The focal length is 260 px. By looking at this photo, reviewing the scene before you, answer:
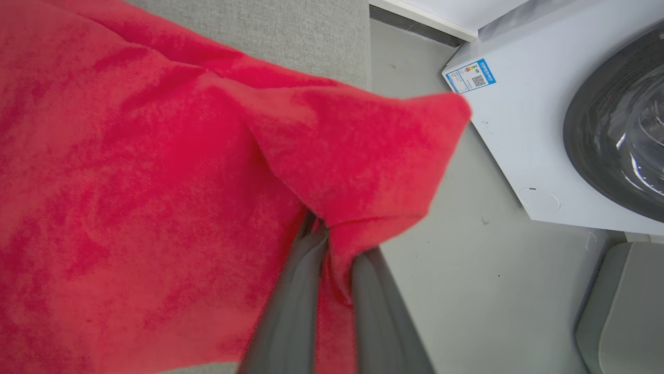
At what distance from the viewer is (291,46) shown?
0.155 m

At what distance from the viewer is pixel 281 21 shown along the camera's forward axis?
0.153 m

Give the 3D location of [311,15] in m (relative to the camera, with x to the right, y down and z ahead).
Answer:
(-0.013, -0.112, 0.164)

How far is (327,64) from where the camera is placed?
0.167 m

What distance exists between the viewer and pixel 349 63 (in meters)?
0.176

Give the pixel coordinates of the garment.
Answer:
(154, 182)

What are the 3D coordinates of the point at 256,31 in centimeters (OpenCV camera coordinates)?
(-4.3, -9.0, 14.5)

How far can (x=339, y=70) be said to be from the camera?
17.1cm

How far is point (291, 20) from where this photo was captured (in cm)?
15.6

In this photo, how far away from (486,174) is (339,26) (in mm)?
637

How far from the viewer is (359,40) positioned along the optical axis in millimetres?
181

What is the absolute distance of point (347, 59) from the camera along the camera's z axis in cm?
17.5
